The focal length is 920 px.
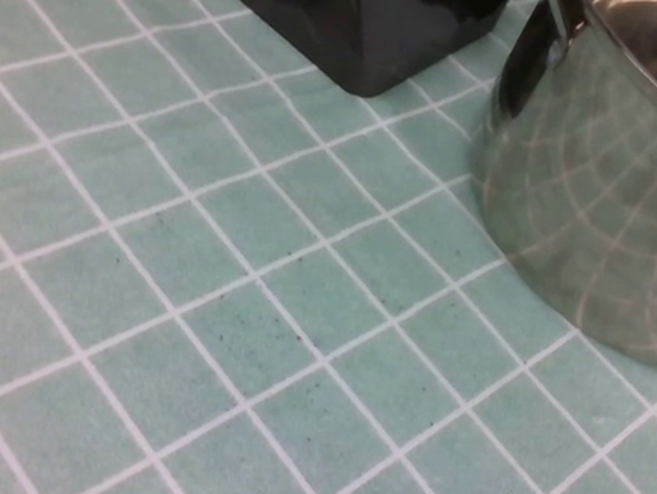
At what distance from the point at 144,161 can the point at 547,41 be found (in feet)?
0.59

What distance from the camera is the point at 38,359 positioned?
0.33 meters

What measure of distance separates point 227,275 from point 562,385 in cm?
15.1

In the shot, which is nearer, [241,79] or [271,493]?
[271,493]

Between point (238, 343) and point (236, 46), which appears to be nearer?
point (238, 343)

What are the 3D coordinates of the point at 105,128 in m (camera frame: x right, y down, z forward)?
(-0.097, -0.052, 0.409)

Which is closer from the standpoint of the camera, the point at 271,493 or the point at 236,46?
the point at 271,493

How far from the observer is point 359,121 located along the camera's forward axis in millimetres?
460

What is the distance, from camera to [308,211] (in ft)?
1.35

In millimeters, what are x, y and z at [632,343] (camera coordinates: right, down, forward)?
(135, 43, 404)

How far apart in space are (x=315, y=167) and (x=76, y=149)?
0.348 ft

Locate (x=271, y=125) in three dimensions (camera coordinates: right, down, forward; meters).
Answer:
(-0.027, -0.058, 0.440)

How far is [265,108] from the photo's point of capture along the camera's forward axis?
446mm

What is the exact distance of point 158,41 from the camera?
45.3 cm

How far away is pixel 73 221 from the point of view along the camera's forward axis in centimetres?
37.3

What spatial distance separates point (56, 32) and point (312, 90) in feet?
0.40

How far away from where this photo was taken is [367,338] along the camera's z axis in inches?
14.89

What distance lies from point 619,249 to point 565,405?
0.230 ft

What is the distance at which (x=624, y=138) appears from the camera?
35.3 centimetres

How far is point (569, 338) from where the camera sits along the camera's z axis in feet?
1.34

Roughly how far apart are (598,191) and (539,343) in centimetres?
7.4
